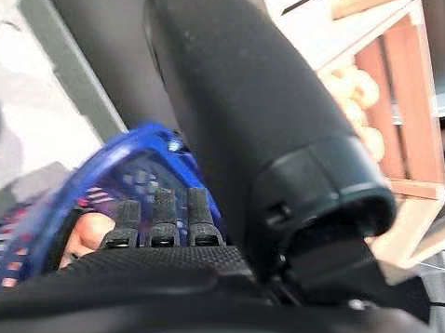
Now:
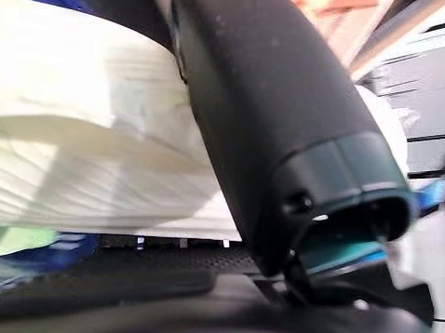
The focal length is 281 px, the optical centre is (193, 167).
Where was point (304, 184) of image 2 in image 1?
moved
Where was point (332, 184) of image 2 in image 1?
moved
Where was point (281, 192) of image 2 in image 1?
on the gripper
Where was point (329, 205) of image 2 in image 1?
on the gripper
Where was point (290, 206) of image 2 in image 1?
on the gripper
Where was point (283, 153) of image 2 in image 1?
on the gripper
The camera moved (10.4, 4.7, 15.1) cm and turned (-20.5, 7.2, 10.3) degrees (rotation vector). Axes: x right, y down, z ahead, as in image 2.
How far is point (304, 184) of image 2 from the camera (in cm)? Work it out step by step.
In image 1: it moved, so can't triangulate
Estimated depth: about 5.5 cm
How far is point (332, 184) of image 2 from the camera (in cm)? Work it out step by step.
In image 1: it moved, so can't triangulate
Estimated depth: about 5.4 cm
